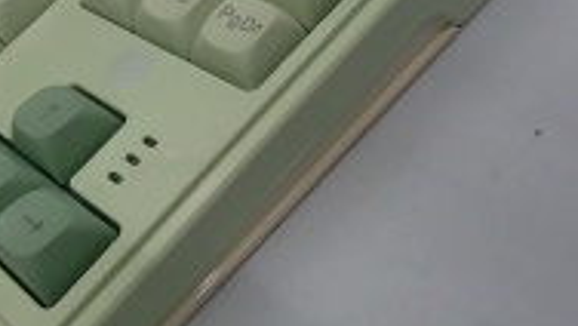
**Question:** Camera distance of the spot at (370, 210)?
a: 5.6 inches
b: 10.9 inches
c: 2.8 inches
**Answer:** a

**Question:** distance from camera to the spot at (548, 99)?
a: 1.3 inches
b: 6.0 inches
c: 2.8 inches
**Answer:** b

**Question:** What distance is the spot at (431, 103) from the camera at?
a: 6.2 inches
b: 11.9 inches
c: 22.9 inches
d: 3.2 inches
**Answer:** a

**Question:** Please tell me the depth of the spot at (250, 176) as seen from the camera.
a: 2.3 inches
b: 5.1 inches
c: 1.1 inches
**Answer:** b

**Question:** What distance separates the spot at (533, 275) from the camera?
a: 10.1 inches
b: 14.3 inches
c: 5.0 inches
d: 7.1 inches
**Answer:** c

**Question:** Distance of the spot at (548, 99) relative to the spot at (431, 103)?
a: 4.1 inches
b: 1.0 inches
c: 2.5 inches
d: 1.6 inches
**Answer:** b

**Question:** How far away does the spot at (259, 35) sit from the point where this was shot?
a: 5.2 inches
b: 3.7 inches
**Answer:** a

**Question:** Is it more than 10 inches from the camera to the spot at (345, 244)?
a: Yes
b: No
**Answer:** b

